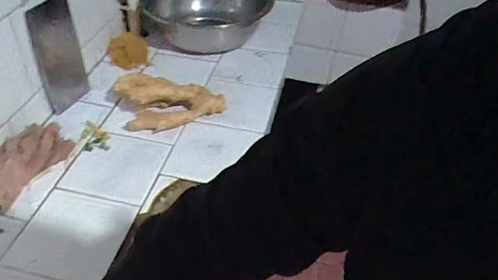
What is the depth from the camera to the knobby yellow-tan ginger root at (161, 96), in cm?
82.6
